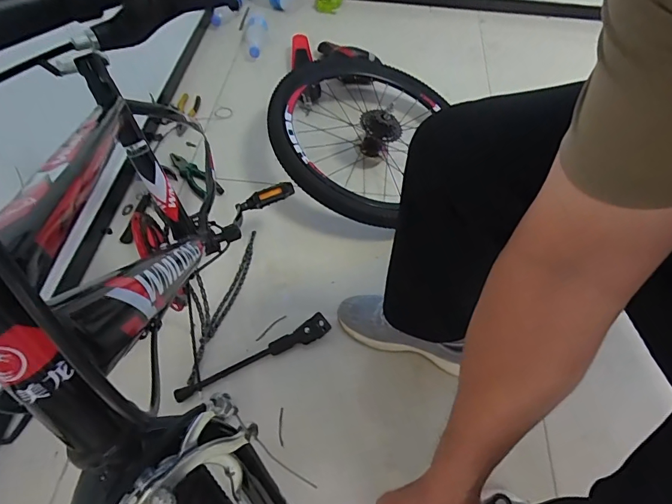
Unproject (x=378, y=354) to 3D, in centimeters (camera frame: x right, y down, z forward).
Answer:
(8.4, 20.3, 85.6)

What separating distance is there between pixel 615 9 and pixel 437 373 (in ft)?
2.379

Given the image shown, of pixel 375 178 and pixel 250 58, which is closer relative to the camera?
pixel 375 178

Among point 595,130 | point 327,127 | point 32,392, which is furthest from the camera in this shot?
point 327,127

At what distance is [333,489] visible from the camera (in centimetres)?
69.6

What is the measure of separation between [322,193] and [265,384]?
40.0cm

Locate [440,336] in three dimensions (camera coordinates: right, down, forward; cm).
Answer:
(17.5, 14.2, 72.5)

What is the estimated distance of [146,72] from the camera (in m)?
1.027

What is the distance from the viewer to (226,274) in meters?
0.932

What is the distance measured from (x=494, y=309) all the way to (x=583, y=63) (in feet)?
4.583

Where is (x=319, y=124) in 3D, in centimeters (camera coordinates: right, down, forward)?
(-3.8, -29.4, 99.5)

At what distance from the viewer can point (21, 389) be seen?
197 millimetres

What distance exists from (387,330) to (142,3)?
0.636 meters

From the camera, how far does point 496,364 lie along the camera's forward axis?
348 mm

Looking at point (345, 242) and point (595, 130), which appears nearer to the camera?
point (595, 130)

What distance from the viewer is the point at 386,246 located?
95.2 cm

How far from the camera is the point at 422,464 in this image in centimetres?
72.6

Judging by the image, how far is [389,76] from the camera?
46.28 inches

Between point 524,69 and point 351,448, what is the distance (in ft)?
4.370

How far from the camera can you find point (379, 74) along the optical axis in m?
1.168

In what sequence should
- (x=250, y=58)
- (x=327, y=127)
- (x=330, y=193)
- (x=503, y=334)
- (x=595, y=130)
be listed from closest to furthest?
(x=595, y=130)
(x=503, y=334)
(x=330, y=193)
(x=327, y=127)
(x=250, y=58)

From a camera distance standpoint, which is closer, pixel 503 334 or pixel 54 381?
pixel 54 381

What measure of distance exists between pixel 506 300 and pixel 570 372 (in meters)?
0.077
